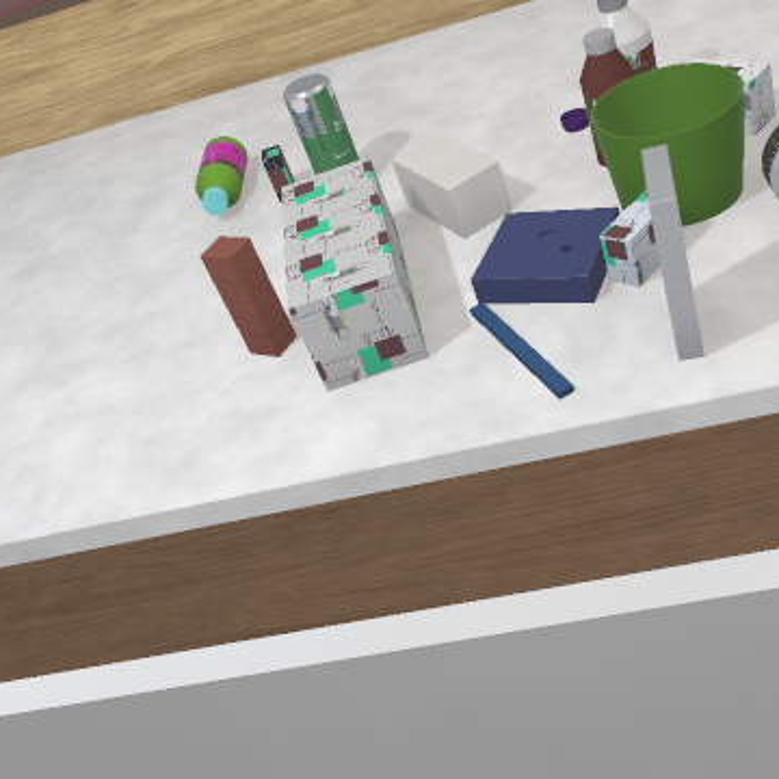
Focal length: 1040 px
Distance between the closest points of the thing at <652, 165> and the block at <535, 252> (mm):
65
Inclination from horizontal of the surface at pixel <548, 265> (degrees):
0
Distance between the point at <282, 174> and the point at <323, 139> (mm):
93
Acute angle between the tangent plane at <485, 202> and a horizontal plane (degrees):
90
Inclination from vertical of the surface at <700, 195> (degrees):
6
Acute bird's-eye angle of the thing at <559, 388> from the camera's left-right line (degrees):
66
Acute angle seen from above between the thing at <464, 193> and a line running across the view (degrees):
60
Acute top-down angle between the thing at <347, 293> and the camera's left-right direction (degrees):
83
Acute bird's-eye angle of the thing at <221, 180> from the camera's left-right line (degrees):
89
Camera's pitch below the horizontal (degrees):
37
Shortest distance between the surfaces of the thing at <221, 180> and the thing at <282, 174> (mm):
43
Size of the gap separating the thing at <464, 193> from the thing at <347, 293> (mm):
36
